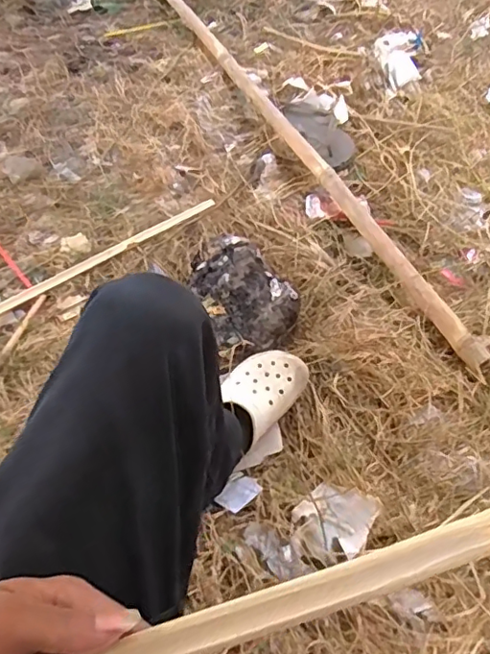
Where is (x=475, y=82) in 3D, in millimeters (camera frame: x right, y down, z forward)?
(574, -610, 1268)

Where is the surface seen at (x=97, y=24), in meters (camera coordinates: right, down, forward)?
(-0.430, -0.881, 1.544)

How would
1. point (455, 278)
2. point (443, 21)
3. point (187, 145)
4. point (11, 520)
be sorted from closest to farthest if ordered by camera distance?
point (11, 520)
point (455, 278)
point (187, 145)
point (443, 21)

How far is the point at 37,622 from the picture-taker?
283mm

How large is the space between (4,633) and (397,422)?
0.65 meters

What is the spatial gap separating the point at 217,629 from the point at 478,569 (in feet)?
1.83

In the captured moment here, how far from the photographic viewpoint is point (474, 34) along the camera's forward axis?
1.38 meters

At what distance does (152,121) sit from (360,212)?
56.7cm

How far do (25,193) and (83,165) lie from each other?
13.8 cm

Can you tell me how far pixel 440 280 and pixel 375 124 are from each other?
459mm

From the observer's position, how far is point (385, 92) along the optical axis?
1.28 meters

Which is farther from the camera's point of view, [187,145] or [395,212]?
[187,145]

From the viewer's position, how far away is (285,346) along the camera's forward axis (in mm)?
924

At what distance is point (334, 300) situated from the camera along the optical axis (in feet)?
3.13

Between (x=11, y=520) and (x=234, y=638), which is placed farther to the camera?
(x=11, y=520)

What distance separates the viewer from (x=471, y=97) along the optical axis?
4.060 ft

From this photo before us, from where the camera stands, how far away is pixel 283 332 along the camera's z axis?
2.947 ft

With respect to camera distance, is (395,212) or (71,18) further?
(71,18)

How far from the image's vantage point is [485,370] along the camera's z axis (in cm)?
84.6

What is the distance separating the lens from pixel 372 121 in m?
1.23

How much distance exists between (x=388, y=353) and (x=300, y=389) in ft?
0.54

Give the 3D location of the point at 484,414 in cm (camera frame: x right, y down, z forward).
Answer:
(36.9, 13.4, 82.2)

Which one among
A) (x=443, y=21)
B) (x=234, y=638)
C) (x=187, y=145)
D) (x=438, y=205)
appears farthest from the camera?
(x=443, y=21)
